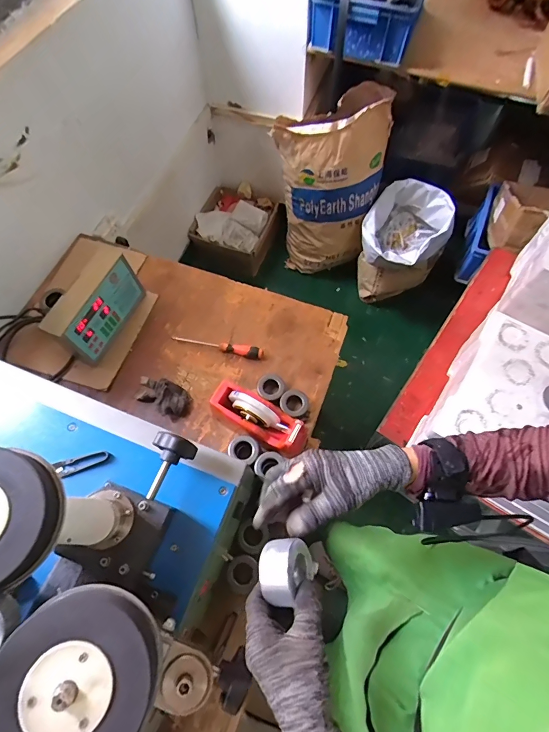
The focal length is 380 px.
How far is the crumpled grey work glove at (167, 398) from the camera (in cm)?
83.0
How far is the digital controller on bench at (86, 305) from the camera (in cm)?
85.9
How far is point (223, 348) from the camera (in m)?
0.882
